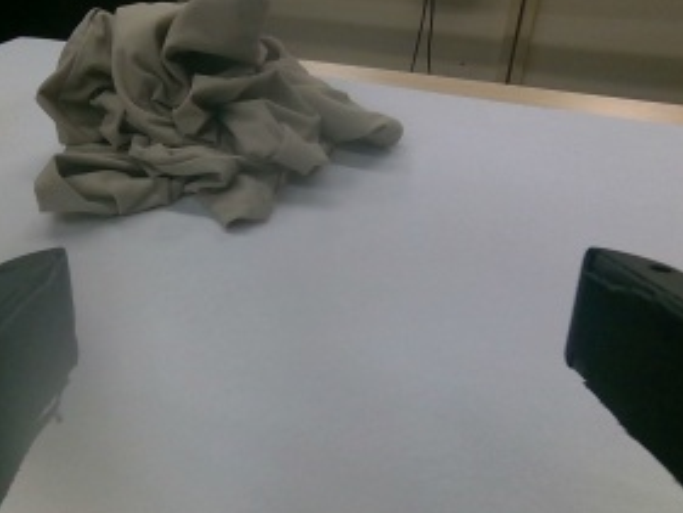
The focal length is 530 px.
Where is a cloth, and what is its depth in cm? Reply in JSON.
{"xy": [195, 113], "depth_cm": 29.5}
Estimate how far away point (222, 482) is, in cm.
16.2
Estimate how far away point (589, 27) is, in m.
1.306
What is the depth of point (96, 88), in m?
0.318
